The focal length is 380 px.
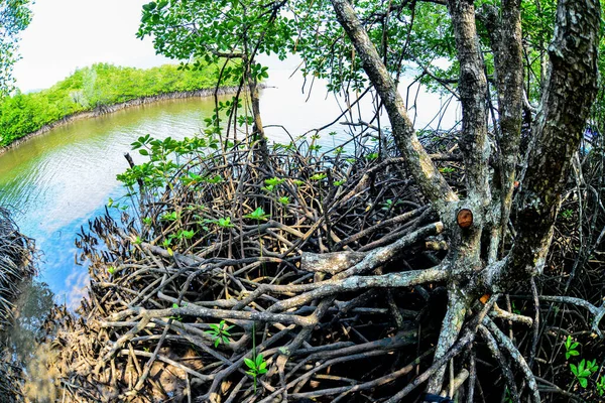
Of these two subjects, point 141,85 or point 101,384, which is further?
point 141,85

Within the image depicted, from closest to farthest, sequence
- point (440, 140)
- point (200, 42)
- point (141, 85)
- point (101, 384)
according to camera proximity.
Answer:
point (101, 384) < point (200, 42) < point (440, 140) < point (141, 85)

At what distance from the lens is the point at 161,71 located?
115ft

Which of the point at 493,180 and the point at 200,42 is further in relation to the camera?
the point at 200,42

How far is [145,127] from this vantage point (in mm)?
18969

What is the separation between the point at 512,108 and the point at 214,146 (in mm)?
4060

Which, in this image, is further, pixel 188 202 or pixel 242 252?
pixel 188 202

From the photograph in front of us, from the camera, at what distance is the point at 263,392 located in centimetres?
240

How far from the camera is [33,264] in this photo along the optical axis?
6.93 metres

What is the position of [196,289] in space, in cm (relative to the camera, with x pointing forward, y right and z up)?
(391, -111, -92)

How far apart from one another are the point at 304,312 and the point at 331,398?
632 millimetres

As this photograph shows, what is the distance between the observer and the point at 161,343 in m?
3.08

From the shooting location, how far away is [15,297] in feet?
19.2

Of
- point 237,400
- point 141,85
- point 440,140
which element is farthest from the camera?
point 141,85

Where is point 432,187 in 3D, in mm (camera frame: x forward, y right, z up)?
(2084, 719, 76)

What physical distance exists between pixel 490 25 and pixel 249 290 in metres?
2.82

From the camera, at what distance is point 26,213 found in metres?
9.66

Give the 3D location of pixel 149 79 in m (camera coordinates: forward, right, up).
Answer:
(33.12, -13.47, 10.81)

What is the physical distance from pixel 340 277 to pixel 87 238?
6019 millimetres

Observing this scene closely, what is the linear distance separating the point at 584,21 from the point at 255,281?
3.05 meters

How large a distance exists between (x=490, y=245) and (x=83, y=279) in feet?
20.8

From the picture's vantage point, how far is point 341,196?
3.72 m

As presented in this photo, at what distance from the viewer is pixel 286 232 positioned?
408 cm
